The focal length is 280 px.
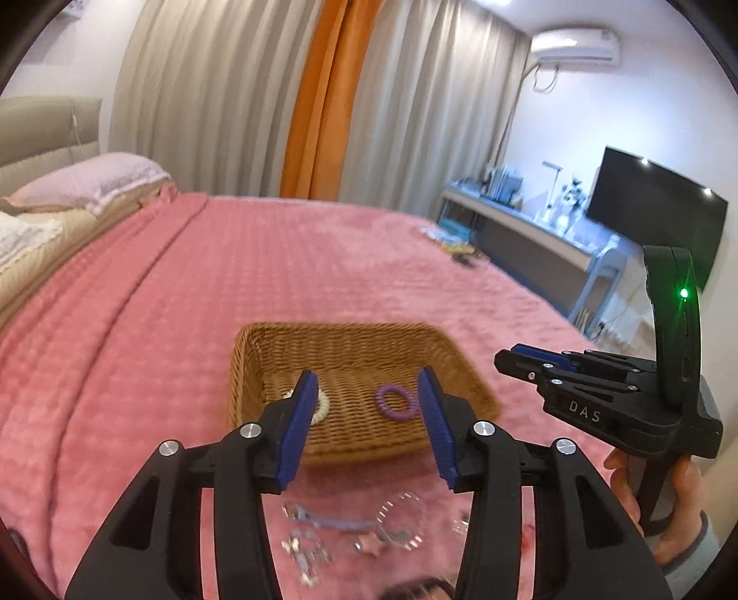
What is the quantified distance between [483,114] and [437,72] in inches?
21.31

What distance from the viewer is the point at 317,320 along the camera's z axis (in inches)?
18.69

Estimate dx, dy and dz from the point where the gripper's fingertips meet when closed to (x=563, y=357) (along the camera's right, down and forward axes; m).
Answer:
(0.148, 0.004, 0.046)

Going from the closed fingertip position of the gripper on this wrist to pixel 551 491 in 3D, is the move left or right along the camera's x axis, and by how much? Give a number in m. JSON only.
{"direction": "right", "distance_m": 0.053}

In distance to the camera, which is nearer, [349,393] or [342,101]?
[349,393]

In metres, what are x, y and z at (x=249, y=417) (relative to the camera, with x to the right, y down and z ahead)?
(-0.114, 0.106, 0.239)

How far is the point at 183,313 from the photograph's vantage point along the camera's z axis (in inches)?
15.93

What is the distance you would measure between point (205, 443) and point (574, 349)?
2.567ft

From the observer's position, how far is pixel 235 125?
4.650 feet

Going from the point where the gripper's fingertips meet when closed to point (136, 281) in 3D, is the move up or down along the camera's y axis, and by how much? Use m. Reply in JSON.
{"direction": "up", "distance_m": 0.083}

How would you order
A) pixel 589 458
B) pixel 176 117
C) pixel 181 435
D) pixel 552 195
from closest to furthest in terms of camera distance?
1. pixel 181 435
2. pixel 589 458
3. pixel 176 117
4. pixel 552 195

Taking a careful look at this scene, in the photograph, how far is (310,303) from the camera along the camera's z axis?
51.5 cm

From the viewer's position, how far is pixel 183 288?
1.524ft

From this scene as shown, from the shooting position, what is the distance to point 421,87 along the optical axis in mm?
1661

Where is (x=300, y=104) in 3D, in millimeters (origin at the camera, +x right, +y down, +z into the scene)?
(-454, -1327, 1489)

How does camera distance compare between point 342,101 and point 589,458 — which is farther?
point 342,101

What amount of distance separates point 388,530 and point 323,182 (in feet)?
6.52

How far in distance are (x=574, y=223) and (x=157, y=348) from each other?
87.02 inches

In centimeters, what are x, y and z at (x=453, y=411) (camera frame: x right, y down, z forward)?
(3.0, 3.8, 9.3)

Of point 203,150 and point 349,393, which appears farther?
point 203,150

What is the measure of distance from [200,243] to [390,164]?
65.49 inches

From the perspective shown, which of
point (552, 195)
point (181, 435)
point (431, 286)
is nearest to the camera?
point (181, 435)

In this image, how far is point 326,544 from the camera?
0.594 feet

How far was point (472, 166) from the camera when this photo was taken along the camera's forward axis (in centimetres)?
211.4

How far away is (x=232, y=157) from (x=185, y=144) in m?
0.37

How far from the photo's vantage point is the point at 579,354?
0.590ft

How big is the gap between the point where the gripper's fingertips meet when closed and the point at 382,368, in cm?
27.0
